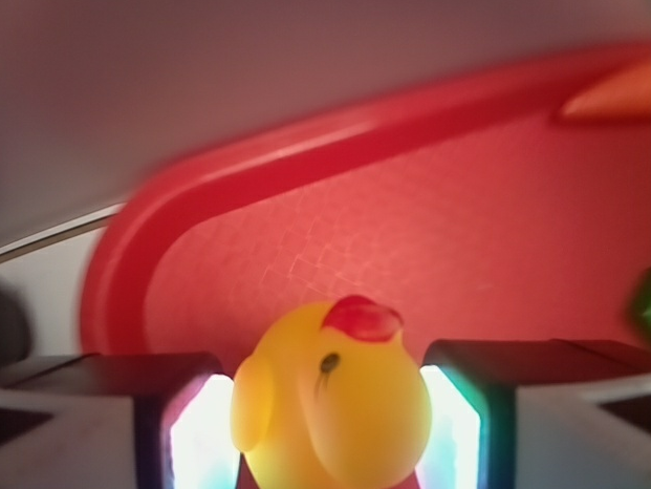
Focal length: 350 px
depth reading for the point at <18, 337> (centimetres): 11.5
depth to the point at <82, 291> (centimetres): 11.1
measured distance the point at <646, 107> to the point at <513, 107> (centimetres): 7.1
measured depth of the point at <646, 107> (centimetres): 15.1
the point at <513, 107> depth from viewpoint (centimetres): 15.0
